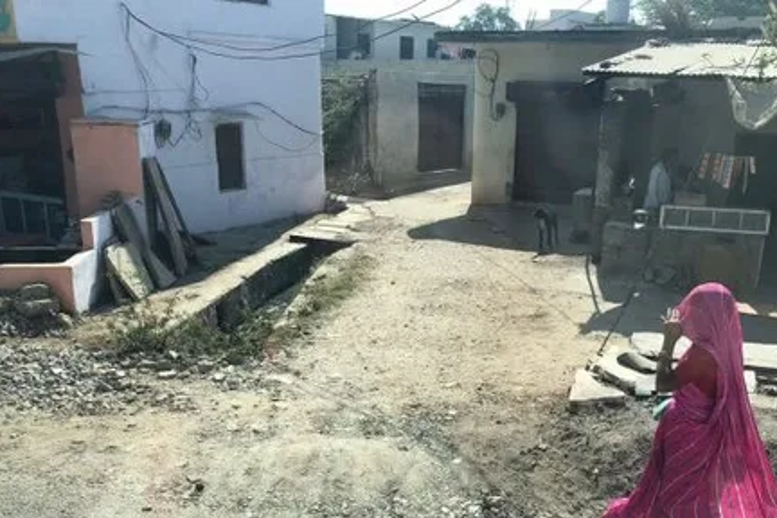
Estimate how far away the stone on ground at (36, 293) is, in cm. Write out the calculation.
Endpoints: (15, 294), (52, 290)
Actual size ~ 38.0 cm
Size in the image = sqrt((52 - 15)**2 + (294 - 290)**2) = 37 px
Focal length ~ 780 px
Depth = focal length * actual size / size in the image = 780 * 38.0 / 37 = 801.1 cm
